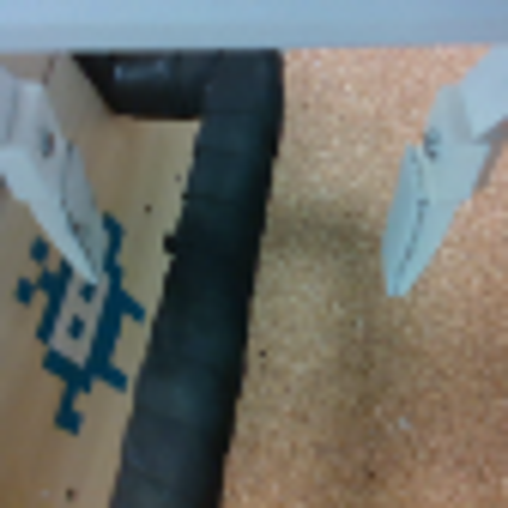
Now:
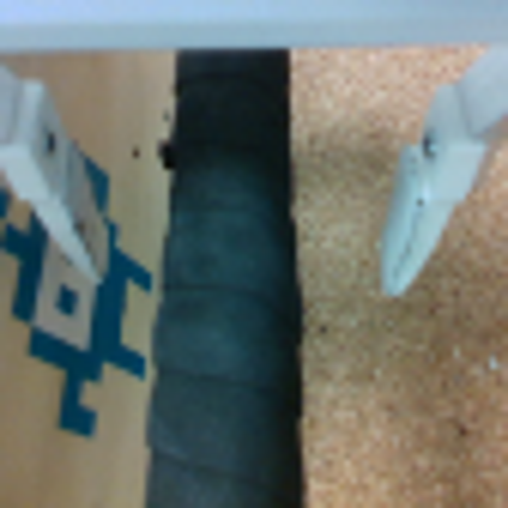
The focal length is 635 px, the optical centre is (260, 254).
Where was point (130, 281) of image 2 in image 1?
[126, 314]
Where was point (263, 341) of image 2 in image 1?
[210, 399]
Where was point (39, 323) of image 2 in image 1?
[53, 345]
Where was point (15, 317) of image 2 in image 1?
[37, 339]
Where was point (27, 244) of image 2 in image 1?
[54, 283]
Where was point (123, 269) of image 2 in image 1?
[122, 303]
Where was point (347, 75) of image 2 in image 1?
[336, 158]
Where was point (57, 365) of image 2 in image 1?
[61, 377]
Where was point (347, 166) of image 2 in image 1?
[322, 237]
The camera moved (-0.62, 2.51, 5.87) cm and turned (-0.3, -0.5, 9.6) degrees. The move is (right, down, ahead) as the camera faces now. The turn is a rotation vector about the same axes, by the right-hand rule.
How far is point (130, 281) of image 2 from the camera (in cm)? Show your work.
Same point in image 1: (126, 314)
Lens distortion: small
Without the rotation = (126, 314) rotated by (0.3, 0.5, -9.6) degrees = (143, 332)
Disparity in y = 332 - 281 = 51 px
Pixels from centre = 332 - 254 = 78 px
Depth = (focal length * move down - pixels from centre * move ahead) / disparity = (635 * 2.51 - 78 * 5.87) / 51 = (1593.85 - 457.86) / 51 = 1135.99 / 51 = 22.3 cm
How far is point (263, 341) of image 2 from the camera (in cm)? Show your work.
Same point in image 1: (210, 399)
Lens distortion: small
Without the rotation = (210, 399) rotated by (0.3, 0.5, -9.6) degrees = (240, 401)
Disparity in y = 401 - 341 = 60 px
Pixels from centre = 401 - 254 = 147 px
Depth = (focal length * move down - pixels from centre * move ahead) / disparity = (635 * 2.51 - 147 * 5.87) / 60 = (1593.85 - 862.89) / 60 = 730.96 / 60 = 12.2 cm
